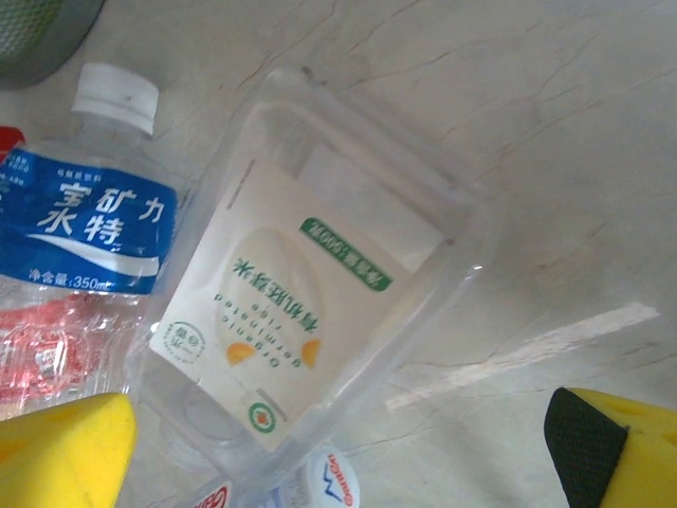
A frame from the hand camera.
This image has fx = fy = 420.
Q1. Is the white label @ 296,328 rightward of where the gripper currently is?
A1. nope

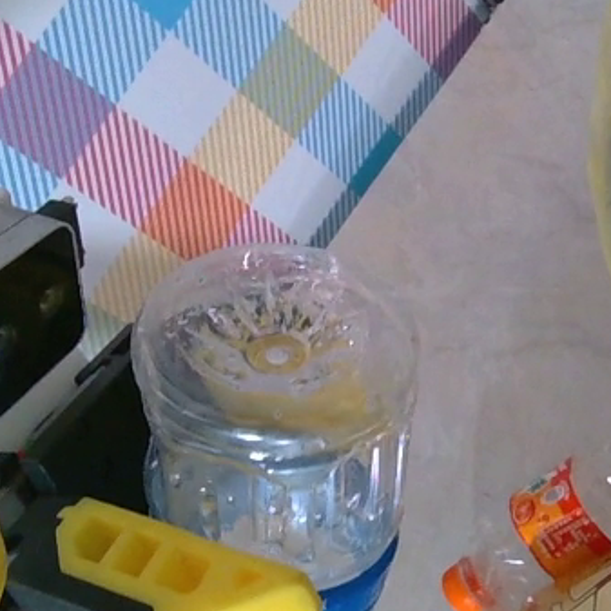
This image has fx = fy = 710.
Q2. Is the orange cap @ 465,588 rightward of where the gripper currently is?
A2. yep

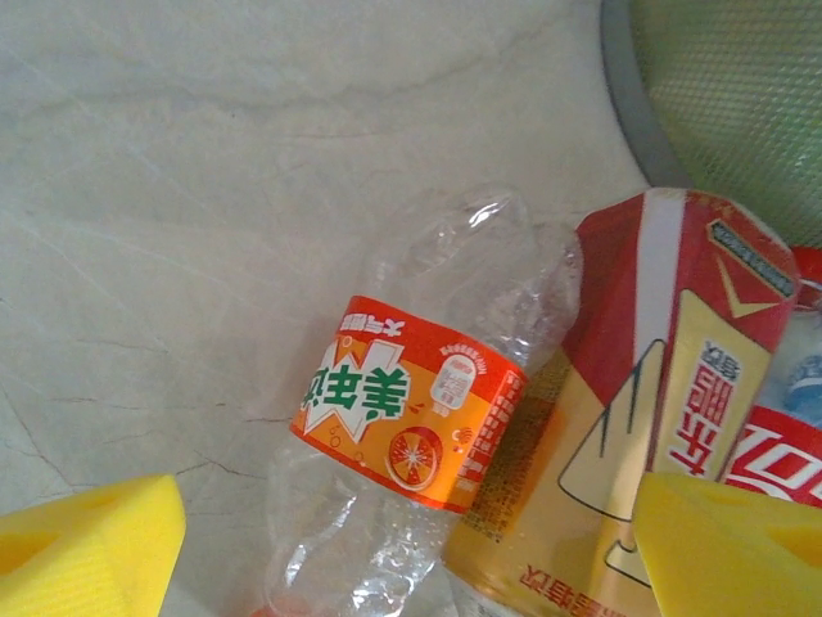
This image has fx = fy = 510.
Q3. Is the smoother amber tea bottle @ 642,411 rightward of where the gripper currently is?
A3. yep

